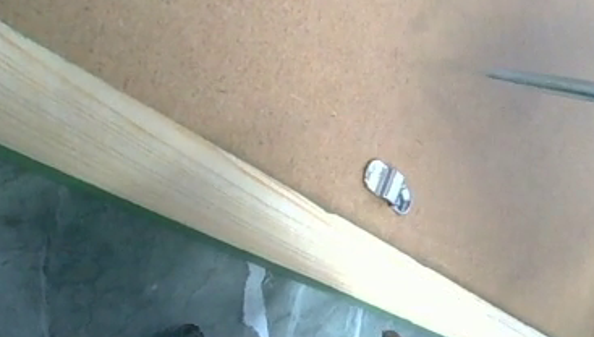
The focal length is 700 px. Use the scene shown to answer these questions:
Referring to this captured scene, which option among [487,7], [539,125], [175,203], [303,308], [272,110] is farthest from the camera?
[539,125]

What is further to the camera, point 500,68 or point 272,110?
point 500,68

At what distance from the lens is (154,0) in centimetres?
12.0

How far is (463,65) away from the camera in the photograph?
0.194m

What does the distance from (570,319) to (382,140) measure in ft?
0.549

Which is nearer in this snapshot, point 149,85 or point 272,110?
point 149,85

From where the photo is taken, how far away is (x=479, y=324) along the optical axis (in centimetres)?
20.8

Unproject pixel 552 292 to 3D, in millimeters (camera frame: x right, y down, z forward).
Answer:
(100, 48, 267)

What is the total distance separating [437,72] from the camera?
0.607 feet

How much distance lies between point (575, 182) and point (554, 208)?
2.0cm

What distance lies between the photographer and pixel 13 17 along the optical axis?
0.102m

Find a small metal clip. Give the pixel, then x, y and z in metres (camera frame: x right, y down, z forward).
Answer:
(386, 183), at (0.022, 0.004, 0.173)

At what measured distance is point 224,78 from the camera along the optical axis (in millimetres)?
132

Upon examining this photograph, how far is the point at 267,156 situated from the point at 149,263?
32mm

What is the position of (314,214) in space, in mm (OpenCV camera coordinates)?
(4, 10, 144)

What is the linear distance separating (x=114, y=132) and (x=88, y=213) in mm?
27

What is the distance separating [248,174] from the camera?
0.129 m

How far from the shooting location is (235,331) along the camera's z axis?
159 millimetres
